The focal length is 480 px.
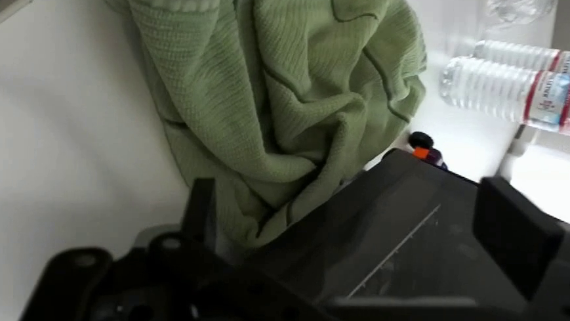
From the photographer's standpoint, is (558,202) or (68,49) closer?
(68,49)

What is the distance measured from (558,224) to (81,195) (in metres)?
0.196

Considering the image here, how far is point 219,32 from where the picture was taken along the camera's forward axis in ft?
0.778

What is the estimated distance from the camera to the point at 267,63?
0.868 ft

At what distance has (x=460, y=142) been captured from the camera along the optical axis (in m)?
0.721

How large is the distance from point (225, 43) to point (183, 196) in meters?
0.097

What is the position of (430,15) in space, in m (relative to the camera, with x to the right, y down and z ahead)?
(0.151, -0.151, 0.503)

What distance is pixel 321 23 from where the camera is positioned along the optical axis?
0.300 metres

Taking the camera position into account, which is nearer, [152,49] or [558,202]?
[152,49]

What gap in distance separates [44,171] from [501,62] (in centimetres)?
55.0

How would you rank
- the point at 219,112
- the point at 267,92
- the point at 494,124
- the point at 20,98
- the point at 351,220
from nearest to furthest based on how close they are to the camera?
1. the point at 20,98
2. the point at 219,112
3. the point at 267,92
4. the point at 351,220
5. the point at 494,124

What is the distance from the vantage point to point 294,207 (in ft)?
1.041

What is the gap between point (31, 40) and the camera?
0.186 m

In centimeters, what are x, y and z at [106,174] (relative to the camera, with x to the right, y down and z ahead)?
(-8.9, 0.7, 23.7)

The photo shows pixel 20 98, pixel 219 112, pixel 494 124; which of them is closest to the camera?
pixel 20 98

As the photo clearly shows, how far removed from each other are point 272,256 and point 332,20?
164 millimetres

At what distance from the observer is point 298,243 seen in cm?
34.5

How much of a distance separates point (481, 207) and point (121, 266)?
11.5cm

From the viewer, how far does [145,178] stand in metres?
0.258

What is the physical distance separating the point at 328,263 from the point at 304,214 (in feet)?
0.131

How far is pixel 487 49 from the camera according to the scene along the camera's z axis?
0.613 m

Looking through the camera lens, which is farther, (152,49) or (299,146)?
(299,146)

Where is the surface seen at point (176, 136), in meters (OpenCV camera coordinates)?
(-0.058, -0.013, 0.251)
